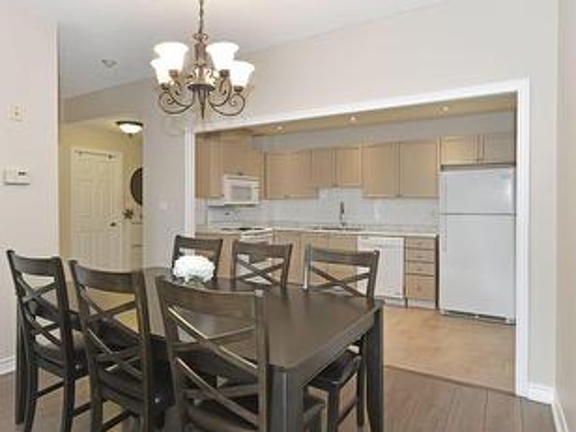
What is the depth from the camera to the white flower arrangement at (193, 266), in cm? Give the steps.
Edge pixels: (172, 267), (215, 269)
True span across the line of sight ≈ 22.8 cm
Span in pixels = √((215 - 172)² + (269 - 267)²) = 43 px
Focal length ≈ 420 px
Depth = focal length · true span / span in pixels = 420 · 22.8 / 43 = 222.7 cm
